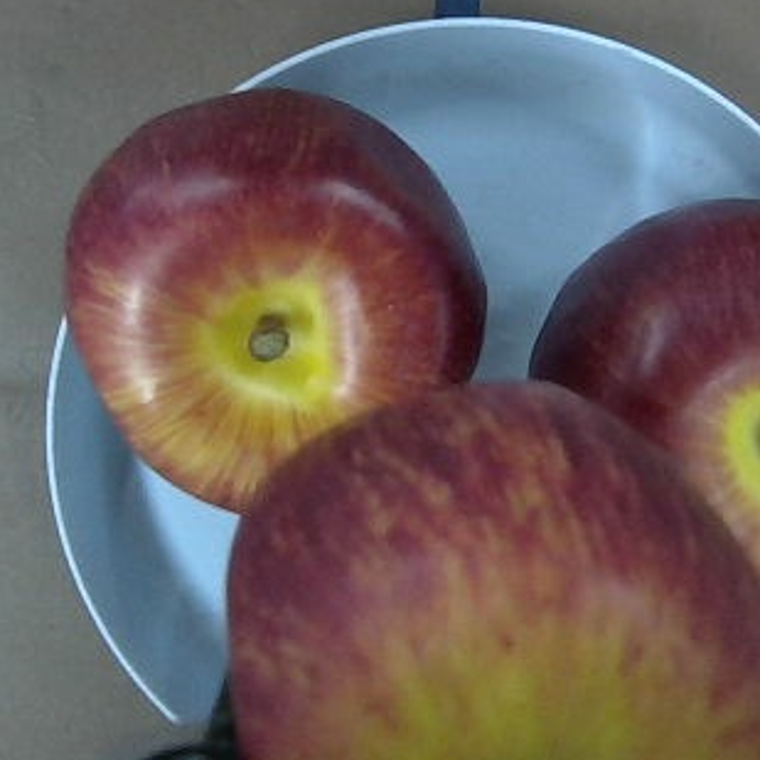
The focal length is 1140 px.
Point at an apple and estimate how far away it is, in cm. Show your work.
Pixel: (274, 281)
Edge pixels: (90, 374), (436, 177)
Size in the image = √((436 − 90)² + (374 − 177)²) = 398 px
Real size ≈ 6.9 cm
Depth = focal length × real size ÷ size in the image = 1140 × 6.9 ÷ 398 = 19.8 cm
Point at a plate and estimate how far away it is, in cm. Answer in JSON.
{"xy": [559, 134], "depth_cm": 24.8}
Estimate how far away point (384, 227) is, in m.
0.190
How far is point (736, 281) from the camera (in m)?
0.197
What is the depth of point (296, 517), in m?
0.133
